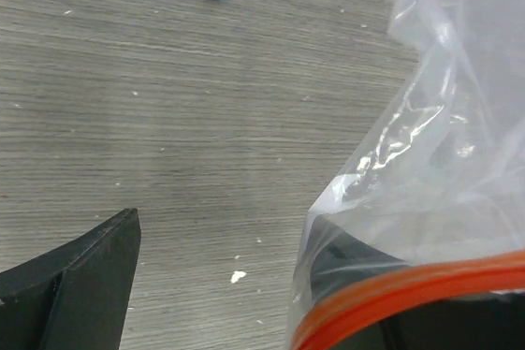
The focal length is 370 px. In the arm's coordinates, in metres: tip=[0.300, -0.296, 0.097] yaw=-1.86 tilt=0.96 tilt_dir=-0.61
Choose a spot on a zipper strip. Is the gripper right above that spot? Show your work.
Zipper strip: at (394, 294)
Spot straight below the gripper: (167, 207)
Gap right in the picture ≈ 0.000 m
Gap up in the picture ≈ -0.007 m
Picture right, in the arm's axes = (cos(yaw), sin(yaw)) = (cos(-1.86), sin(-1.86)) = (-0.285, -0.958)
Picture up, in the arm's axes = (-sin(yaw), cos(yaw)) = (0.958, -0.285)
Move = gap right × picture right + gap up × picture up = 0.000 × (-0.285, -0.958) + (-0.007) × (0.958, -0.285) = (-0.007, 0.002) m
Target = tip + move = (0.300, -0.296) + (-0.007, 0.002) = (0.293, -0.294) m
Distance to move = √((-0.007)² + 0.002²) = 0.007 m
Lined up (within 0.02 m)? 0.007 < 0.02, so yes
